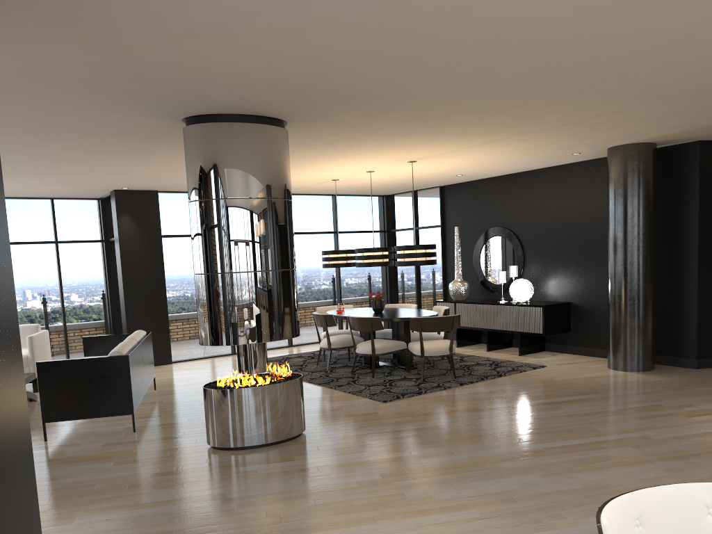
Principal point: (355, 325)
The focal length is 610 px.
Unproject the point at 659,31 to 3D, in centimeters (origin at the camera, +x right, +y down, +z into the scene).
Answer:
(170, -165, 344)

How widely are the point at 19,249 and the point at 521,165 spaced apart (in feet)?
25.5

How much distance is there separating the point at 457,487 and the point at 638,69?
121 inches

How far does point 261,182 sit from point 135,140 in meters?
1.54

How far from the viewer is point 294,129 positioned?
5559 mm

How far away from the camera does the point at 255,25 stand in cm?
306

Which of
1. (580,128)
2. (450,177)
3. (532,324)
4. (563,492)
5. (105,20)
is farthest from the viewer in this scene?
(450,177)

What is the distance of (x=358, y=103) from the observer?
15.5 feet

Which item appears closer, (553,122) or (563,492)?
(563,492)

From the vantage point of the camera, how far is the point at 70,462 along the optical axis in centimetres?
506

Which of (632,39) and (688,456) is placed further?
(688,456)

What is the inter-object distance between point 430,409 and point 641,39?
3.74 m

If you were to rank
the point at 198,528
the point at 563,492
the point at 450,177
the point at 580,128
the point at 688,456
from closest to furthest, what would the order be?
1. the point at 198,528
2. the point at 563,492
3. the point at 688,456
4. the point at 580,128
5. the point at 450,177

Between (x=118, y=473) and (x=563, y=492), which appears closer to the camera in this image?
(x=563, y=492)

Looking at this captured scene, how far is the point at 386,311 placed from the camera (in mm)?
8823

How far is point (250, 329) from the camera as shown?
5.05 metres

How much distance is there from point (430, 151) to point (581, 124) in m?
1.79

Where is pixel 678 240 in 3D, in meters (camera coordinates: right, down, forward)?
(3.97, -1.04, 7.54)

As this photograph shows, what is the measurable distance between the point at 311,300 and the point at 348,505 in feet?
25.1

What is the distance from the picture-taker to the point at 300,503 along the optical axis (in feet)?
13.0

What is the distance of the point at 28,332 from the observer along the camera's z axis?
848 centimetres

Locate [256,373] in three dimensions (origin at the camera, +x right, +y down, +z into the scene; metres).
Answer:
(-0.85, 0.40, 5.25)

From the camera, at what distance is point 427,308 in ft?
37.7
